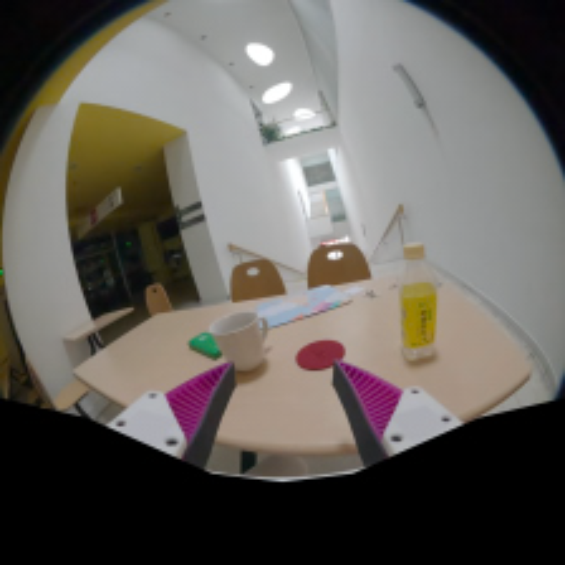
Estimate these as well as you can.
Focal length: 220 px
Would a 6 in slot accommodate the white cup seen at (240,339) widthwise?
yes
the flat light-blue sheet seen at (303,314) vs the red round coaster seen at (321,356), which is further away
I'd go with the flat light-blue sheet.
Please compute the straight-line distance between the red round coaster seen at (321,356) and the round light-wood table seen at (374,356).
~3.7 in
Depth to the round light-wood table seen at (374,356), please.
Close to 12.8 in.
